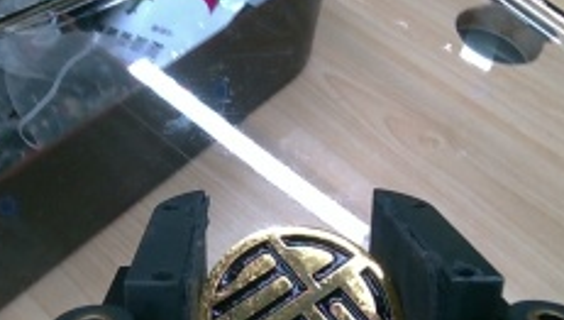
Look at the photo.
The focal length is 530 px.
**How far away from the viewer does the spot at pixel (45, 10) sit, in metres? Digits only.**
0.205

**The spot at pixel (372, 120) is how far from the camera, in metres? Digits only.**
0.267

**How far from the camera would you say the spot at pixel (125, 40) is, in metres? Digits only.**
0.225

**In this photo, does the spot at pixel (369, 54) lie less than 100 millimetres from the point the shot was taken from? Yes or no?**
No.

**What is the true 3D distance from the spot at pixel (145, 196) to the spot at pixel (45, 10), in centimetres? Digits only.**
8.4

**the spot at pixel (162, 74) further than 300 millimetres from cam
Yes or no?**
No.

